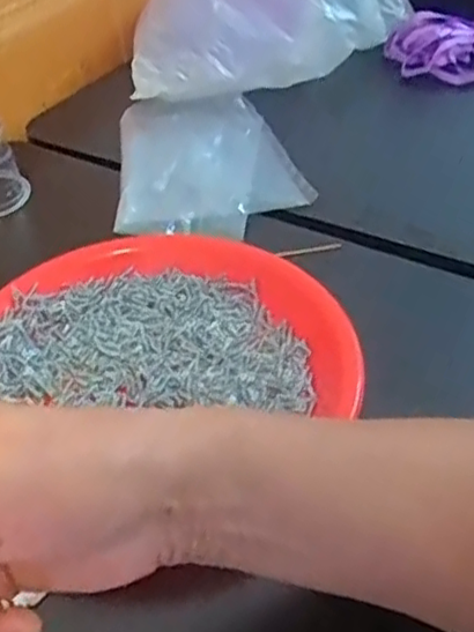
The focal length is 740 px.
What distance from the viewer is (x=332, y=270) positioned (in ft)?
1.79

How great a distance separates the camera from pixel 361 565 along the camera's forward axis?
0.28 meters

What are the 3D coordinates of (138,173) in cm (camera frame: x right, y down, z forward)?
(-7.8, -11.2, 57.9)

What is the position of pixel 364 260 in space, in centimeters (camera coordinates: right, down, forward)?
(9.1, -4.0, 52.8)

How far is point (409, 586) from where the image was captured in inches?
11.57

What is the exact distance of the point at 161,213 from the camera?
54.8 cm

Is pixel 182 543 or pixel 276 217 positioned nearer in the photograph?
pixel 182 543

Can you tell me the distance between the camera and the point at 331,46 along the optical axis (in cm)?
69.2

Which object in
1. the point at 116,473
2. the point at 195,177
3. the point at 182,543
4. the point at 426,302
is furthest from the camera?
the point at 195,177

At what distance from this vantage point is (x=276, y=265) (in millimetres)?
473

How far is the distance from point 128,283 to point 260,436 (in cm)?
23.5

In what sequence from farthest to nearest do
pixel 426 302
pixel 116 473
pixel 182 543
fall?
pixel 426 302 > pixel 182 543 > pixel 116 473

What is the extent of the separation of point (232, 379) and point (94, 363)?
0.274 ft

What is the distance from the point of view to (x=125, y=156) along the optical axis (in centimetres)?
60.1

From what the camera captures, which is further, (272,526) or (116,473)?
(272,526)

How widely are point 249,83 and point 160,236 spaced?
0.22 m

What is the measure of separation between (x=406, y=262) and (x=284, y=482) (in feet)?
0.92

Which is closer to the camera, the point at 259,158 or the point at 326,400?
the point at 326,400

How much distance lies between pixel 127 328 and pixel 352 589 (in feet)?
0.73

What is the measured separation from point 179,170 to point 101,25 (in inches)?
10.74

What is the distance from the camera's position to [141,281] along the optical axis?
0.49 meters

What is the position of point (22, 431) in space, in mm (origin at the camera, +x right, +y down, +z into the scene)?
(-66, 36, 232)

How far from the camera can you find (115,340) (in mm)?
453
